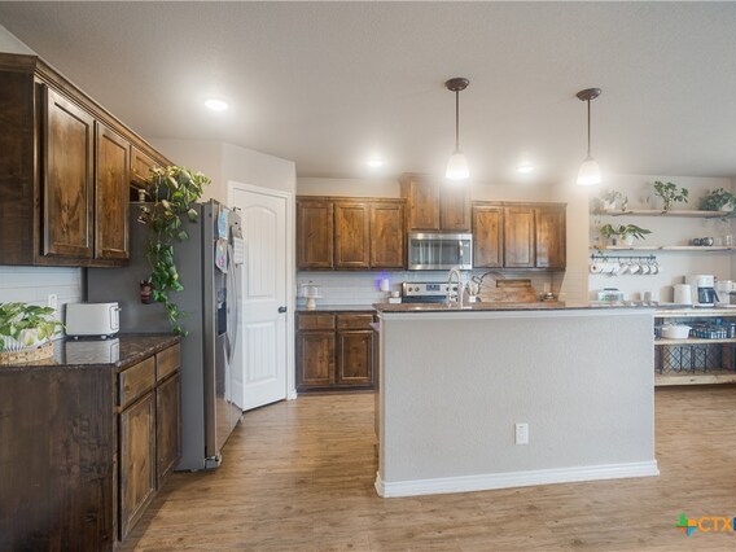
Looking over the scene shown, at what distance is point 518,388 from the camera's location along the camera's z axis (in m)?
2.38

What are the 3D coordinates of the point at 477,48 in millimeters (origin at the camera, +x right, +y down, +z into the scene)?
(576, -1196, 2002)

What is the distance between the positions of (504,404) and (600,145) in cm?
270

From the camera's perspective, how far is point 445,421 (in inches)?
91.1

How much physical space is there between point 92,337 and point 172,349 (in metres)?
0.42

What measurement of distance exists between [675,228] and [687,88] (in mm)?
3025

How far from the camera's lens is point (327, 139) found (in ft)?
11.1

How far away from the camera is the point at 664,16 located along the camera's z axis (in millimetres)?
1756

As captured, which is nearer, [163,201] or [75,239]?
[75,239]

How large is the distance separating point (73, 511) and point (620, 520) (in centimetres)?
266

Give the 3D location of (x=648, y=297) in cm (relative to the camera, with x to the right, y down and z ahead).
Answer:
(347, 26, 469)

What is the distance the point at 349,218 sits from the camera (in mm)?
4509

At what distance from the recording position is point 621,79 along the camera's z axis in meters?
2.33

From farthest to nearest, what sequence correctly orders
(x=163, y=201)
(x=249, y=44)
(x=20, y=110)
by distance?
(x=163, y=201)
(x=249, y=44)
(x=20, y=110)

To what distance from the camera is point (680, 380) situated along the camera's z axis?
4.22 meters

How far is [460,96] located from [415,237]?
2.16m

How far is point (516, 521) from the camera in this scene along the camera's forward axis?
6.65 feet

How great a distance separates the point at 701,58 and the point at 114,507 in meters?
3.73

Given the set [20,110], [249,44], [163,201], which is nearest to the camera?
[20,110]

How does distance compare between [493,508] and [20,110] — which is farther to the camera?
[493,508]

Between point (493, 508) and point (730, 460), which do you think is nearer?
point (493, 508)

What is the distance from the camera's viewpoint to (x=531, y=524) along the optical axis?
2006 millimetres

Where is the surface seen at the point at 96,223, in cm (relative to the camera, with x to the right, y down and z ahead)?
(-146, -28, 206)
